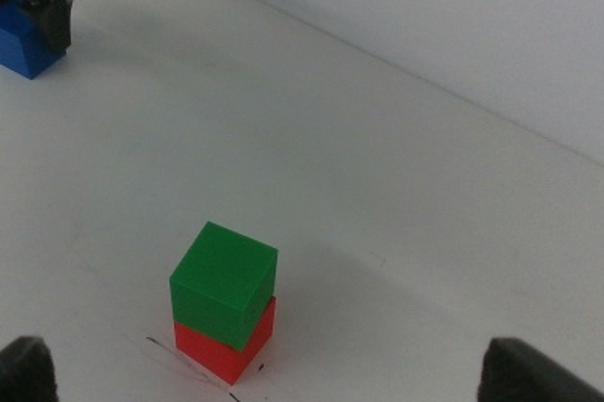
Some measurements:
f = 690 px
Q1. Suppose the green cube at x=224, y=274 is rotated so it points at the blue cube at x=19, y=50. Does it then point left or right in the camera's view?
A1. left

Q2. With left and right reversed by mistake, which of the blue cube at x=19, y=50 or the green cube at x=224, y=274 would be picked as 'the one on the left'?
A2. the green cube

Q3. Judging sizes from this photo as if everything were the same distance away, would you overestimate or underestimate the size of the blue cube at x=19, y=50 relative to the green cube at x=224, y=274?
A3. underestimate

